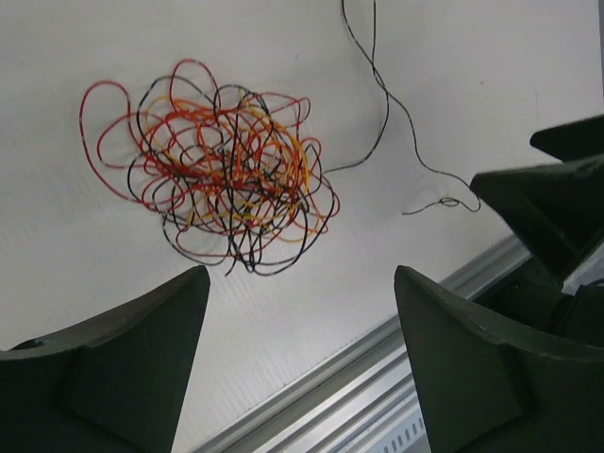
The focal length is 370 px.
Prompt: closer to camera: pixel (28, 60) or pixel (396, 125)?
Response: pixel (28, 60)

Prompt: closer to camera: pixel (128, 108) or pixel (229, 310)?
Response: pixel (128, 108)

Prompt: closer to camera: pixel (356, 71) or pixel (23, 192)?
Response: pixel (23, 192)

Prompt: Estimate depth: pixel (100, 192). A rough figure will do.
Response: approximately 252 millimetres

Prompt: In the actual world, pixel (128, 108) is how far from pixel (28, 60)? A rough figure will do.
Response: approximately 58 millimetres

